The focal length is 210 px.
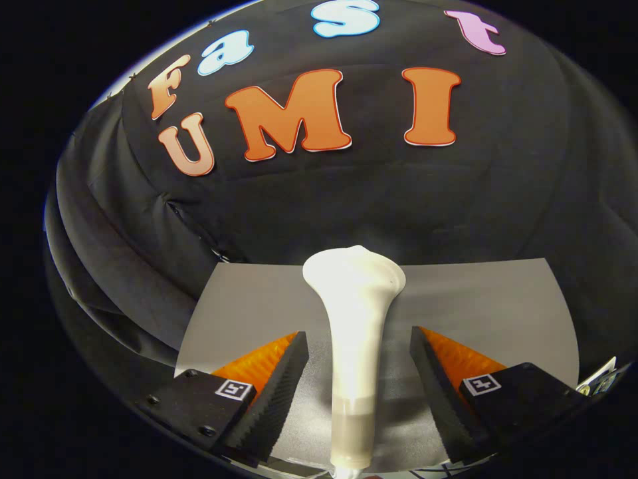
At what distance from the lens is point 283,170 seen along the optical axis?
2.465 ft

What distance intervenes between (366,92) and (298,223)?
657 millimetres

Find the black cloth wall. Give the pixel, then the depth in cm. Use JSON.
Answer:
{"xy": [393, 199], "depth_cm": 76.0}

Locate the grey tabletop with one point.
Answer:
[499,306]

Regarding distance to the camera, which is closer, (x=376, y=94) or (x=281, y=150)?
(x=376, y=94)

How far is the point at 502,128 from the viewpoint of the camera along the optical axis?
0.40 meters

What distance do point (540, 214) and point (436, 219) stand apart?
0.56 metres

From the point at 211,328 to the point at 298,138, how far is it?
2.172 ft

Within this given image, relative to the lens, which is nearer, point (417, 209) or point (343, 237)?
point (417, 209)

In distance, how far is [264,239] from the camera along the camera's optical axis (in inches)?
41.99

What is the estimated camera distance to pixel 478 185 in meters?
0.61

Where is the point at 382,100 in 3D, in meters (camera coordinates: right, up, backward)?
(0.161, 0.480, -0.484)

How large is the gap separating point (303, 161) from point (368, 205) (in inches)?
12.26

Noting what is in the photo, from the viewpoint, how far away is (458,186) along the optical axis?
0.64 metres

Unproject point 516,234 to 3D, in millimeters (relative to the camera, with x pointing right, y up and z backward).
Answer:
(916, 34, -688)

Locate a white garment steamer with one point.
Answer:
[353,332]

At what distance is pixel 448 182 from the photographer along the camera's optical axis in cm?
64.2

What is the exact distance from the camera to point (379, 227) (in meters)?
0.87

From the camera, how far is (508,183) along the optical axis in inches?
21.54
